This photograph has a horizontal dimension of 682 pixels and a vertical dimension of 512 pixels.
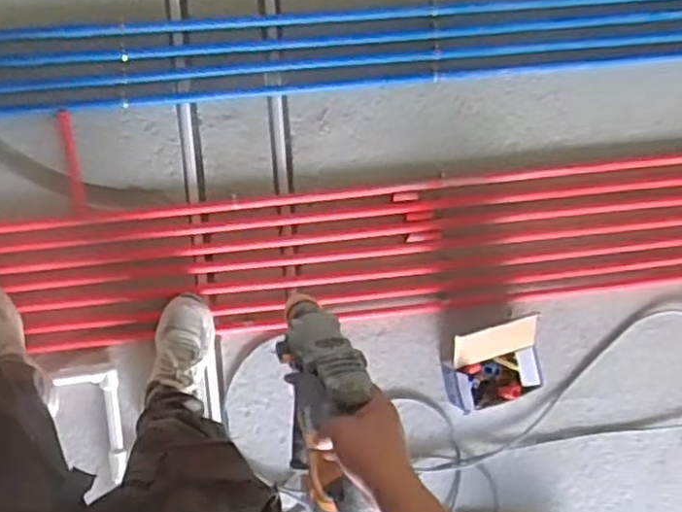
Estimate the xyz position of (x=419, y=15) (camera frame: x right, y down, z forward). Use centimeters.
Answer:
(15.1, -49.1, 148.4)

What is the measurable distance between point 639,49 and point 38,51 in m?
1.27

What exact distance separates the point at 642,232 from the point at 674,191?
0.14 meters

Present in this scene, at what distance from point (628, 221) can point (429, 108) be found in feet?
1.81

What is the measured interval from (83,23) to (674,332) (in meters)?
1.46

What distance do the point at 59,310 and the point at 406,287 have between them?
0.72m

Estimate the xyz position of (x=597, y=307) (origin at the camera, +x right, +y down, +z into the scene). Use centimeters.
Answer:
(55.1, 11.7, 160.3)

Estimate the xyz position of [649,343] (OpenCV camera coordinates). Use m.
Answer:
(0.689, 0.204, 1.681)

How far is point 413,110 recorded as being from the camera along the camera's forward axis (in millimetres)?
1478

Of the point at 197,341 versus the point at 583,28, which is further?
the point at 583,28

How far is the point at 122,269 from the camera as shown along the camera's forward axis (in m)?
1.32

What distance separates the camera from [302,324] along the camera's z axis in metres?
0.86

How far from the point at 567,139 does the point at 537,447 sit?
69.4cm

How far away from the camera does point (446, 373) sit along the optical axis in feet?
5.03

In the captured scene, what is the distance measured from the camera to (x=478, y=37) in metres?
1.52

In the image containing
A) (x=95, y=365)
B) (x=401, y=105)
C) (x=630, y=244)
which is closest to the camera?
(x=95, y=365)

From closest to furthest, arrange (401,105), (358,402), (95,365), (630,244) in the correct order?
(358,402), (95,365), (401,105), (630,244)

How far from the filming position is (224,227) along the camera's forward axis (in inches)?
54.73

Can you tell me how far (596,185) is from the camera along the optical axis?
168.6cm

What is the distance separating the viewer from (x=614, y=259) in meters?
1.64

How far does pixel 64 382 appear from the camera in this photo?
4.173 ft

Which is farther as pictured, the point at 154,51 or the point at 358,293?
the point at 358,293
